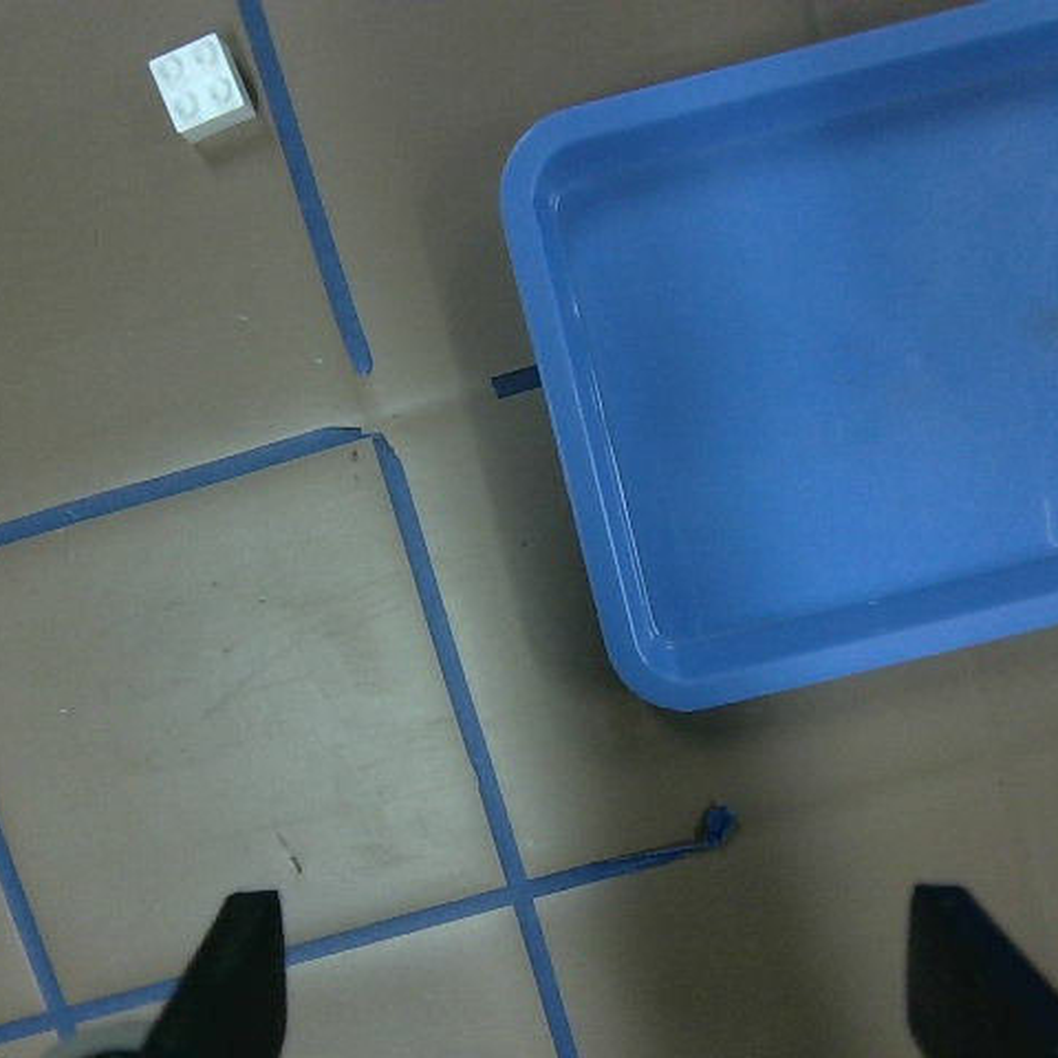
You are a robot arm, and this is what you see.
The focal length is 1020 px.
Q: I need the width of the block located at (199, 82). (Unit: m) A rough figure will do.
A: Looks like 0.03 m.
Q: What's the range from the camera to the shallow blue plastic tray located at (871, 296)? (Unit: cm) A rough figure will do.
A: 46 cm from the camera.
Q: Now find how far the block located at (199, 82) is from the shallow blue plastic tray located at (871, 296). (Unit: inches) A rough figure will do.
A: About 12 in, straight-line.
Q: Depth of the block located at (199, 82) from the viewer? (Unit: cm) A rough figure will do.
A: Estimated at 43 cm.
